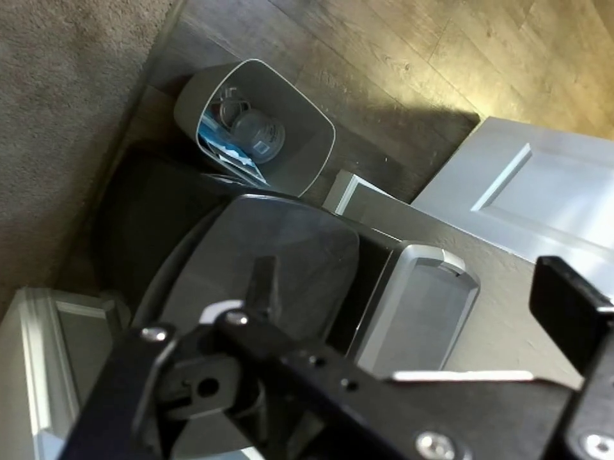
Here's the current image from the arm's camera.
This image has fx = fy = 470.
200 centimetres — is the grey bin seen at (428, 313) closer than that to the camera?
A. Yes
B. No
A.
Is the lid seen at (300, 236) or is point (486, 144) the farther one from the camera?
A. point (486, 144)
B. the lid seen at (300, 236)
A.
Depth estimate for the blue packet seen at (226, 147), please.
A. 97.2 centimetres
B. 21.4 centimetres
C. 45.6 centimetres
A.
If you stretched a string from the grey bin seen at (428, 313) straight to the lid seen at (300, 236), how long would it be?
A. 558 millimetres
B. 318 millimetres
B.
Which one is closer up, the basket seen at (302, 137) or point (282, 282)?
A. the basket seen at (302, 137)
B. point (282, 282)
B.
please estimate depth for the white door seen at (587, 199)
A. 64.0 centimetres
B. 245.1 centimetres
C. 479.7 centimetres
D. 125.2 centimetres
D.
